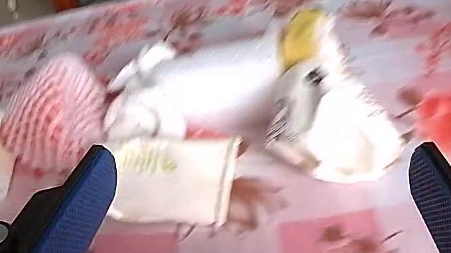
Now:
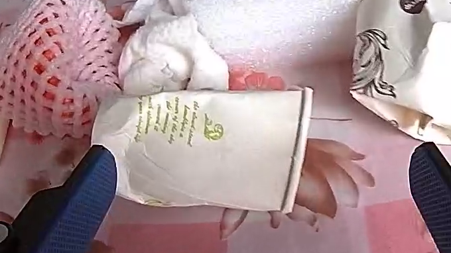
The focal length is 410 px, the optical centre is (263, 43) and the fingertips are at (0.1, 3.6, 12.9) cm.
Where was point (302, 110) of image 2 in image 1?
[228, 154]
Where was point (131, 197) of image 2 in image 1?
[113, 213]
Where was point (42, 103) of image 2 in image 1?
[48, 145]
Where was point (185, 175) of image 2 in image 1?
[149, 199]
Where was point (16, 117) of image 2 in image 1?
[26, 155]
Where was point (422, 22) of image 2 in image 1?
[318, 93]
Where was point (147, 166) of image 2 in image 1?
[123, 191]
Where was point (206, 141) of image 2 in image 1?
[164, 175]
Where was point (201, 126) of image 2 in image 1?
[160, 164]
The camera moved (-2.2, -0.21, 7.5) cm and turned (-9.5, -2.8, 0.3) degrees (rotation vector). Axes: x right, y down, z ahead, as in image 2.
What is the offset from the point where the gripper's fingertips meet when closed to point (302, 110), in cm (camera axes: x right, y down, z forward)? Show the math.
Match in image 1: (228, 154)
Lens distortion: small
Corrected for the turn = (228, 154) rotated by (9.5, 2.8, -0.3) degrees = (249, 83)
Shift in x = 249 - 302 = -53 px
Pixels from centre = 249 - 263 = -14 px
Depth = (focal length * move right - pixels from centre * move ahead) / shift = (410 * (-2.2) - (-14) * 7.5) / (-53) = (-902 - (-105)) / (-53) = -797 / (-53) = 15.0 cm
Right of the camera = (x - centre x) * depth / focal length = (302 - 263) * 15.0 / 410 = 1.4 cm
Down from the camera = (y - centre y) * depth / focal length = (110 - 43) * 15.0 / 410 = 2.5 cm
From the fingertips = (right, down, depth) - fingertips = (1.4, 2.5, 15.0) - (0.1, 3.6, 12.9) = (1.3, -1.1, 2.1) cm
Would closing now pinch that exact spot? no
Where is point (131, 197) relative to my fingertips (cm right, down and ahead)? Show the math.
Match in image 1: (113, 213)
Lens distortion: too large to triangulate
Depth: about 16.4 cm
Right of the camera: about -5.8 cm
Down from the camera: about 6.8 cm
From the fingertips = (right, down, depth) - fingertips = (-5.8, 6.8, 16.4) - (0.1, 3.6, 12.9) = (-5.9, 3.2, 3.5) cm
Would closing now pinch that exact spot? no
